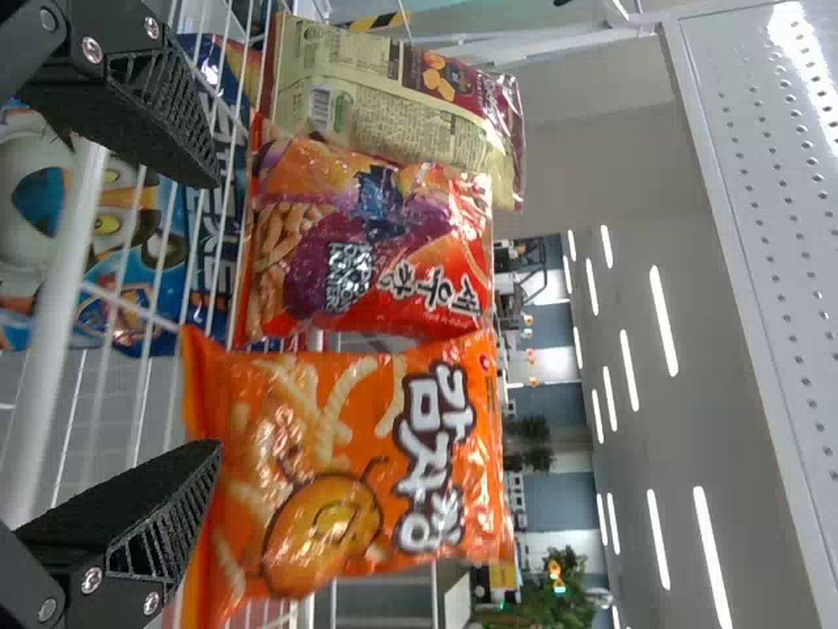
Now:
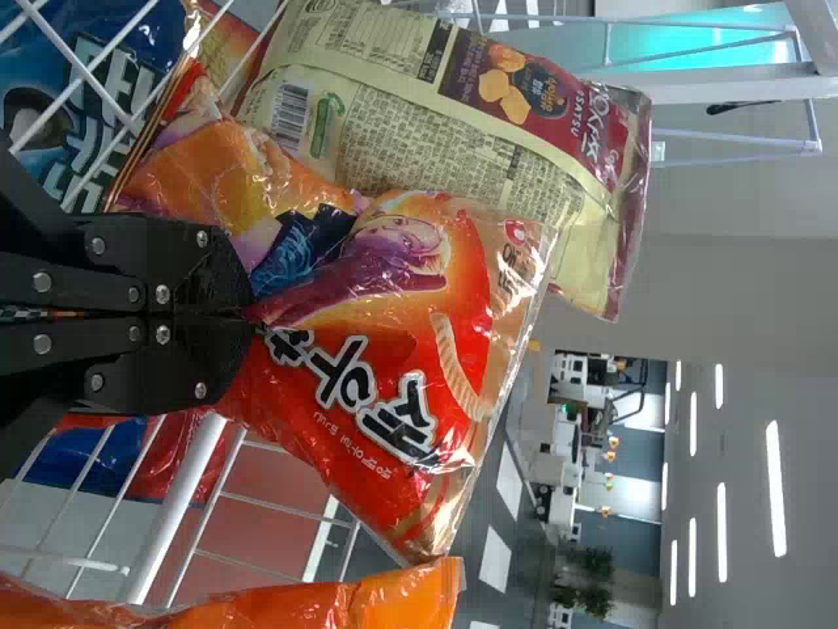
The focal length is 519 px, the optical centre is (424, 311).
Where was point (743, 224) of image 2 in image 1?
[598, 103]
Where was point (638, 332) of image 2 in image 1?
[531, 213]
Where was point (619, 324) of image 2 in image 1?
[515, 210]
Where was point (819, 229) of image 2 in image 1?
[655, 97]
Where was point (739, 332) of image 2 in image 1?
[611, 195]
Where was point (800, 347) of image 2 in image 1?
[658, 198]
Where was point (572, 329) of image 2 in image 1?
hidden
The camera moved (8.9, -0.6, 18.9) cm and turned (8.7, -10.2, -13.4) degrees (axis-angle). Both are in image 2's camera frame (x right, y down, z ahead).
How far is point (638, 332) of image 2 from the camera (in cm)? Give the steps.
In image 1: (531, 213)
Lens distortion: small
Without the rotation = (531, 213) rotated by (-8.7, 10.2, 13.4) degrees = (641, 329)
Shift in x = 641 - 638 = 3 px, too small to triangulate
Depth by eye ≈ 189.8 cm
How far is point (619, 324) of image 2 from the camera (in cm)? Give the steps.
In image 1: (515, 210)
Lens distortion: small
Without the rotation = (515, 210) rotated by (-8.7, 10.2, 13.4) degrees = (624, 322)
Shift in x = 624 - 619 = 5 px, too small to triangulate
Depth by eye ≈ 190.3 cm
